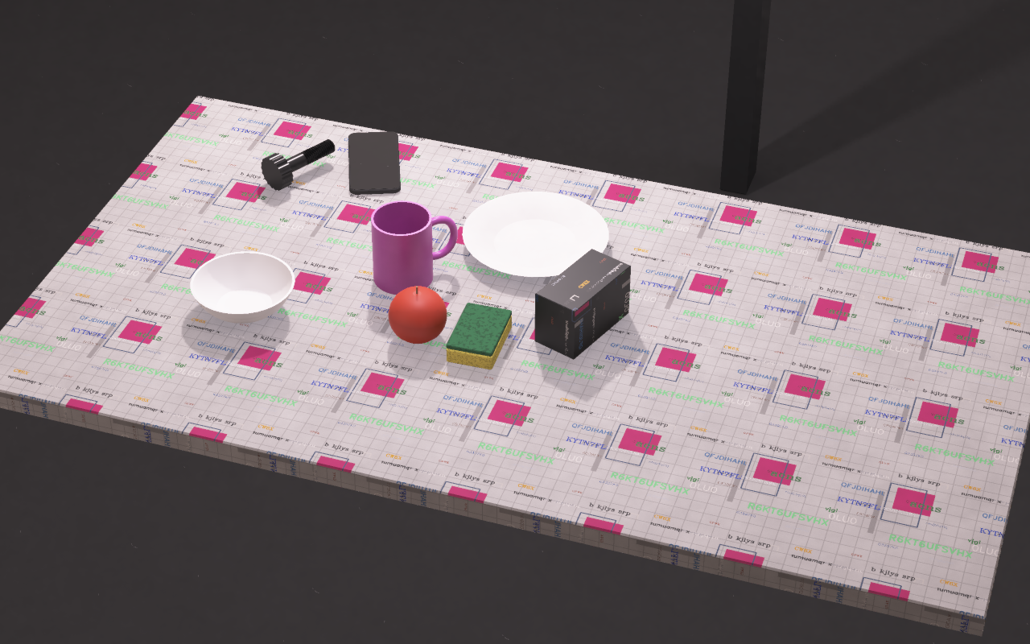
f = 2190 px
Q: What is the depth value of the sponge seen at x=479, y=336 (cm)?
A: about 266cm
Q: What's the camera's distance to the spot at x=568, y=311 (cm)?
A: about 263cm
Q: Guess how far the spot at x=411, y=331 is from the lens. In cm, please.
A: about 265cm
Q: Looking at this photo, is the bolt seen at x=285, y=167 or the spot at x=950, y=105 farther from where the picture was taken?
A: the spot at x=950, y=105
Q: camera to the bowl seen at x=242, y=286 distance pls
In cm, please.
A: about 277cm
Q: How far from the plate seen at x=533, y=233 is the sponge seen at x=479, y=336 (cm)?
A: about 26cm
